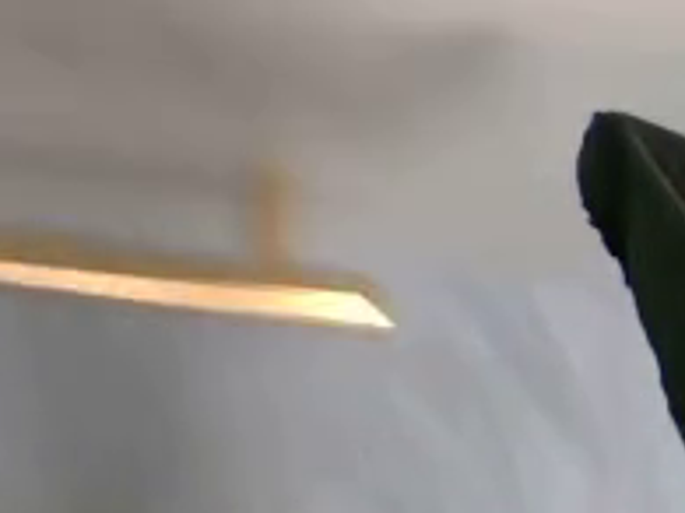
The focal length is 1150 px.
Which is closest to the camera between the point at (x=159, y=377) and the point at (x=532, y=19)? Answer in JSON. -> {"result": "point at (x=532, y=19)"}
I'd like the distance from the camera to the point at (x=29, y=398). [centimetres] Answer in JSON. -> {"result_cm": 31.6}
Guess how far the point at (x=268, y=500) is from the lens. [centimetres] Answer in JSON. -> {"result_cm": 32.4}
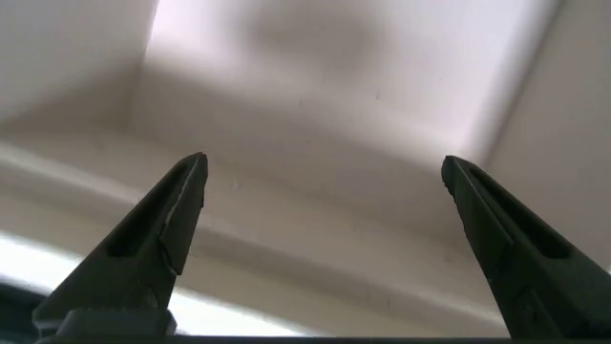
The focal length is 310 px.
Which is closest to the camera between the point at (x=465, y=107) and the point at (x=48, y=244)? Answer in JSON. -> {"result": "point at (x=48, y=244)"}
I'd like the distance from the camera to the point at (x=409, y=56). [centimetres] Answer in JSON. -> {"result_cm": 28.3}
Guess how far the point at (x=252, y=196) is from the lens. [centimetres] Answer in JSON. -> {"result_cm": 27.4}
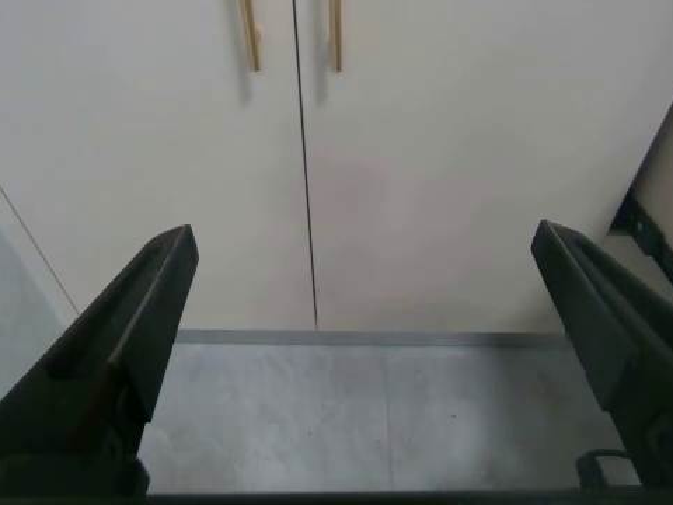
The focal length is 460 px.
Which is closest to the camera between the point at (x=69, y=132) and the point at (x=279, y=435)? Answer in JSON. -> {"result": "point at (x=69, y=132)"}
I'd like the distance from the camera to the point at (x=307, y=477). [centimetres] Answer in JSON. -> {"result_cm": 70.9}
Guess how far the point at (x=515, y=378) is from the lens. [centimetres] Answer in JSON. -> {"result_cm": 83.5}
